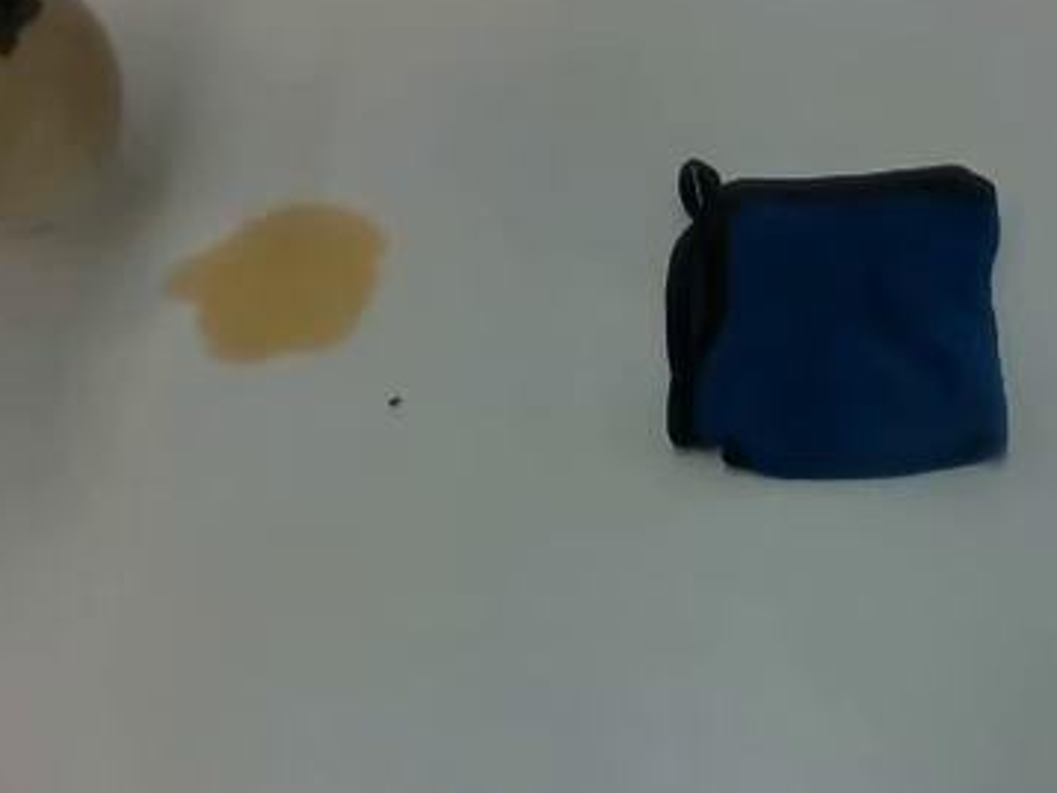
Explaining to a person looking back at the camera: is the stain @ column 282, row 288 on their left or right relative to the blue rag?
right
If this photo were mirrored by mistake, on which side of the blue rag would the stain appear, left or right?
right
